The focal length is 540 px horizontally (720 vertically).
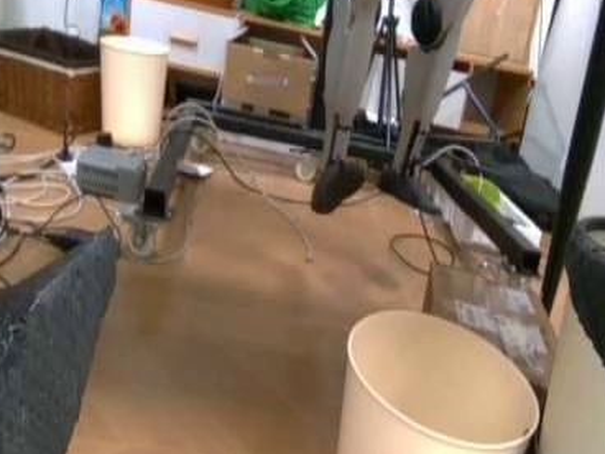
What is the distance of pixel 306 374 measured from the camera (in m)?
1.060

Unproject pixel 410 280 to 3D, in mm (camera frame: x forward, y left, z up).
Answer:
(1501, -301, -113)

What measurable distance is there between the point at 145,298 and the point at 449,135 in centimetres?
162.0

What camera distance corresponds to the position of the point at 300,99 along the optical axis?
2127mm

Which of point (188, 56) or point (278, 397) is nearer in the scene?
point (278, 397)

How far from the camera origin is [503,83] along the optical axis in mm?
2464

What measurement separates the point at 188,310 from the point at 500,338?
64.2 cm

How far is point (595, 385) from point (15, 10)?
2683 mm

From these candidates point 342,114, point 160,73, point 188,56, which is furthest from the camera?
point 188,56

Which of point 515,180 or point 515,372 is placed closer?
point 515,372

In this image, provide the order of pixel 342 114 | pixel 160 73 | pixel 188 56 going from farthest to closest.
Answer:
1. pixel 188 56
2. pixel 160 73
3. pixel 342 114

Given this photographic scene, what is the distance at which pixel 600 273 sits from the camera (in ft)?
0.358

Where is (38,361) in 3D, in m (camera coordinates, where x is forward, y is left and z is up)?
(0.086, 0.044, -0.017)

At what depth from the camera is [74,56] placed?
2127 mm

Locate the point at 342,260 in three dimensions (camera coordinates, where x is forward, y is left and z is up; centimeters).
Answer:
(151.8, -11.3, -7.2)

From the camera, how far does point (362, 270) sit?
1491 mm

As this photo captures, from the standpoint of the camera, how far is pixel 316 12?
2.321 meters

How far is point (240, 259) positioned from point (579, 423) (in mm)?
997

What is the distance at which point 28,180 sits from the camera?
1.509 metres

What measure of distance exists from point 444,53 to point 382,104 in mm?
1004

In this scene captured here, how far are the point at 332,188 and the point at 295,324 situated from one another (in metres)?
0.250

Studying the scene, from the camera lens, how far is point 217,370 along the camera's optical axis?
1008mm

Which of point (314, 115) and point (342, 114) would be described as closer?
point (342, 114)
